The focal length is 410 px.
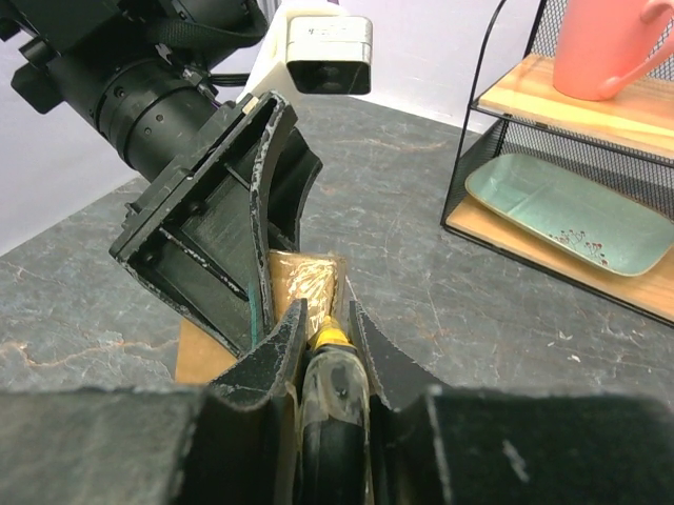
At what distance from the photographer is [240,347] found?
18.4cm

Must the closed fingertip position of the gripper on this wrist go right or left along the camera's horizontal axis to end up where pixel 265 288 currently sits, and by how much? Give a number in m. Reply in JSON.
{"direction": "left", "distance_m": 0.029}

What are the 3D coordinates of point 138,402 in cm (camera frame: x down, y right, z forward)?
(1.2, -1.6, 3.4)

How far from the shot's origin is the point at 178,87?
21.4cm

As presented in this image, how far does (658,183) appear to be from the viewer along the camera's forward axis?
56.3 cm

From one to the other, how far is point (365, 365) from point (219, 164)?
0.390ft

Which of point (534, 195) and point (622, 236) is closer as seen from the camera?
point (622, 236)

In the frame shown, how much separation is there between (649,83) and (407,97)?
15.42 inches

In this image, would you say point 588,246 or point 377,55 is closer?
point 588,246

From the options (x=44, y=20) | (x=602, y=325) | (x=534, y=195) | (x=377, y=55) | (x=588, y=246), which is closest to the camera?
(x=44, y=20)

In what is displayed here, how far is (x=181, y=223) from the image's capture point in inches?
7.25

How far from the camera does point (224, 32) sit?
0.234m

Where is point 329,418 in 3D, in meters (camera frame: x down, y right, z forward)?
(0.031, -0.001, 0.077)

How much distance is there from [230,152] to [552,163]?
535 mm

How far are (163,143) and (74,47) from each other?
0.185 ft

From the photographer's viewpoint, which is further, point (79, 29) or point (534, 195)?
point (534, 195)

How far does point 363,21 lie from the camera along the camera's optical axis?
192mm

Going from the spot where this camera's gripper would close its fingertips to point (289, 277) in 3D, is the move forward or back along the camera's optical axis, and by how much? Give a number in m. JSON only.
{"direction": "forward", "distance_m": 0.040}

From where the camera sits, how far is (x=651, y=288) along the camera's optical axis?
419 millimetres

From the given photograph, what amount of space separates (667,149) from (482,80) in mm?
375

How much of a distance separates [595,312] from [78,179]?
2.291 ft

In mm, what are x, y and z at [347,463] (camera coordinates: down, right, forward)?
(38, 2, 74)

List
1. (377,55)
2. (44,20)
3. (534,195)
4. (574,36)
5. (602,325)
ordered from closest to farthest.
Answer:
1. (44,20)
2. (574,36)
3. (602,325)
4. (534,195)
5. (377,55)

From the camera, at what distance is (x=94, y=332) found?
0.412 m

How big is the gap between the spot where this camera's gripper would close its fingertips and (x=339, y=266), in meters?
0.049

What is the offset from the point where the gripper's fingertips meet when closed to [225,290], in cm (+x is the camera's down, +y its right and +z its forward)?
(-0.4, -4.7, 3.5)

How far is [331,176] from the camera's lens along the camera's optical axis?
0.596 m
